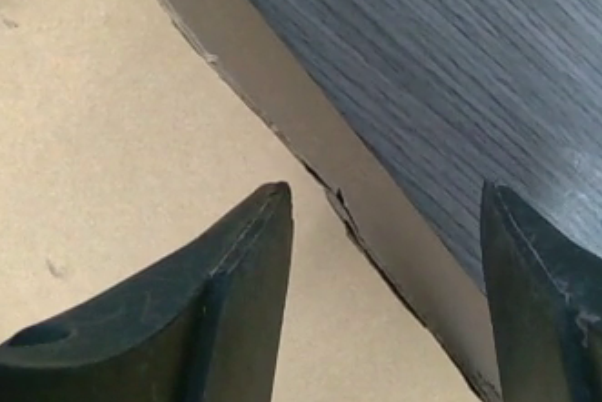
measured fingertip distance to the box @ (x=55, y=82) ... 3.8 inches
